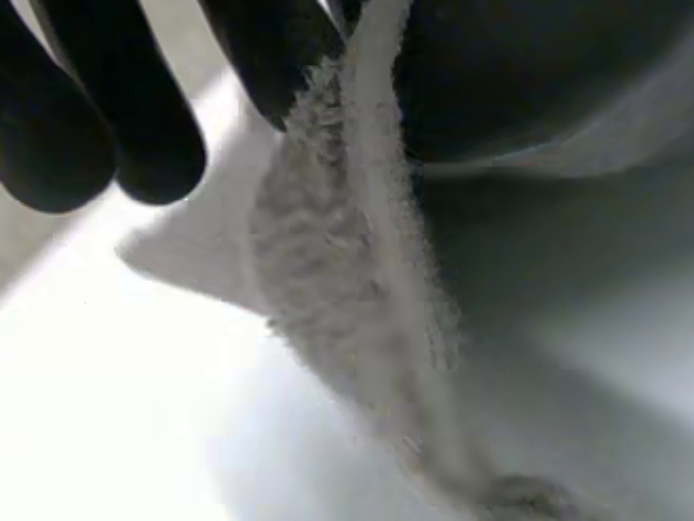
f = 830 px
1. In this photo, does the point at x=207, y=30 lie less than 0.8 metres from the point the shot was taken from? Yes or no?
Yes
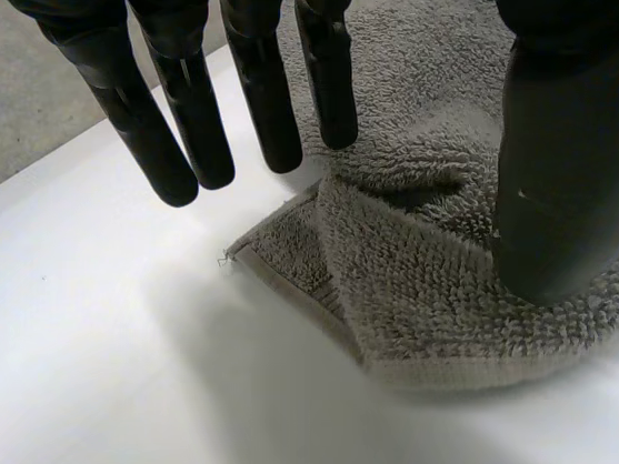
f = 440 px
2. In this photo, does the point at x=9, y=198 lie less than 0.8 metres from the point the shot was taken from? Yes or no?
Yes
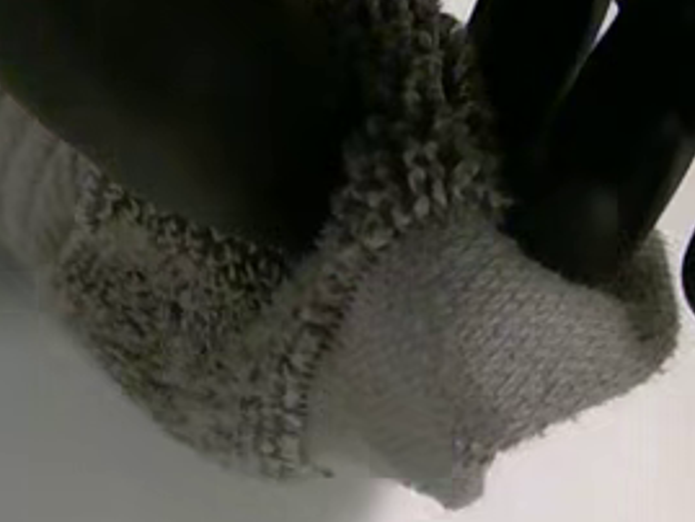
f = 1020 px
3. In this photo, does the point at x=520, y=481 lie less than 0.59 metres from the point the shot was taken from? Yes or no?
Yes
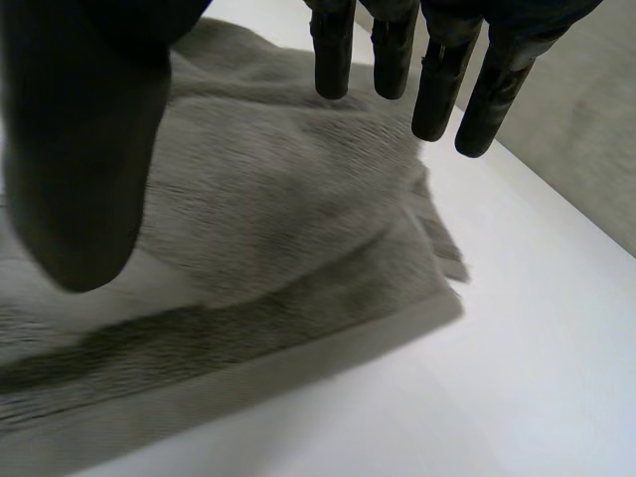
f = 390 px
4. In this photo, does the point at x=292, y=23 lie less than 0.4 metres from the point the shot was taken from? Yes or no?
No
